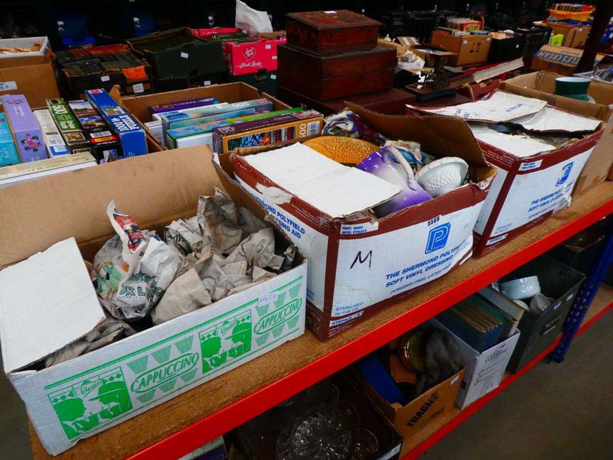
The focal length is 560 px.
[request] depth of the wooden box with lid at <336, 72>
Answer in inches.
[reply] Close to 61.9 in.
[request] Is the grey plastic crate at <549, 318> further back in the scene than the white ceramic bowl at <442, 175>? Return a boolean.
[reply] True
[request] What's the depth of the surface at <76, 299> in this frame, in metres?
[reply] That's 0.868 m.
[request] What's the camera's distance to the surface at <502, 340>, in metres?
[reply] Roughly 1.495 m from the viewpoint.
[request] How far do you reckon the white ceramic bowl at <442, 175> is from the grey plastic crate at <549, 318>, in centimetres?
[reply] Estimated: 83.3 cm.
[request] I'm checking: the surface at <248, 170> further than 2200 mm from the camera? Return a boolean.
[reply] False
